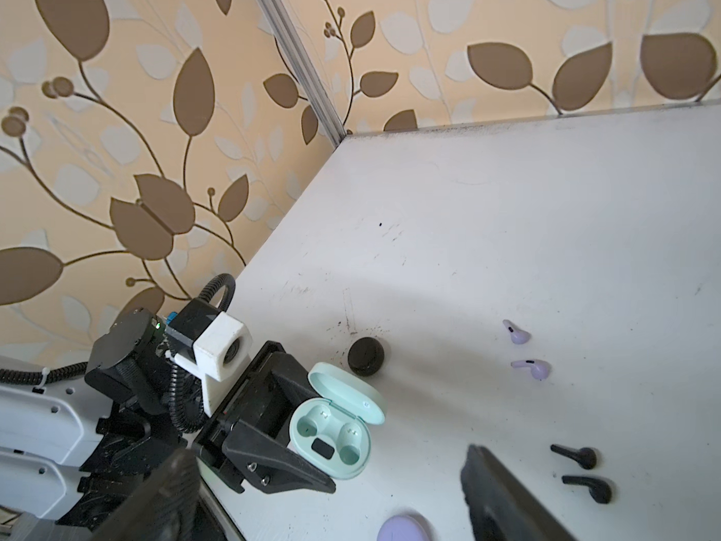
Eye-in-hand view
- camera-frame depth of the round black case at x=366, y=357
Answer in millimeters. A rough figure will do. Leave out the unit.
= 441
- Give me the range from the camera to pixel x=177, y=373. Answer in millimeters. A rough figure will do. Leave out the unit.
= 277
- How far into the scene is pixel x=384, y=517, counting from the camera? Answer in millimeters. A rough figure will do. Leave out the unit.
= 347
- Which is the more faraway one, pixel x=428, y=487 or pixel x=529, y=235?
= pixel x=529, y=235
